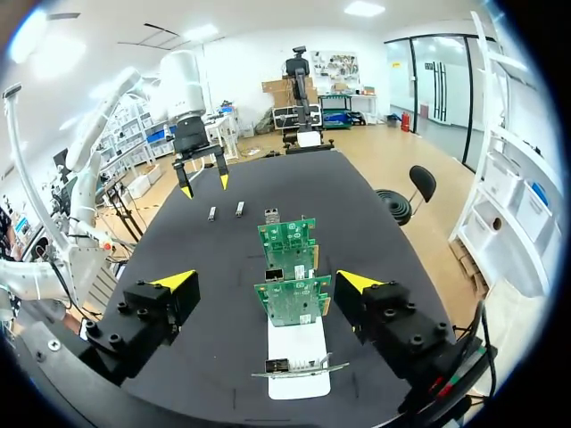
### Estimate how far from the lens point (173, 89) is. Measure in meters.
0.32

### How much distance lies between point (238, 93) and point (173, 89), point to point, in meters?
3.40

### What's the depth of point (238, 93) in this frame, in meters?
3.08

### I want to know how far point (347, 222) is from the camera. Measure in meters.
0.39

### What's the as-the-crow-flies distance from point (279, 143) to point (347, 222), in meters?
2.70

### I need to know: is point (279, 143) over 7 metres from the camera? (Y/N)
N

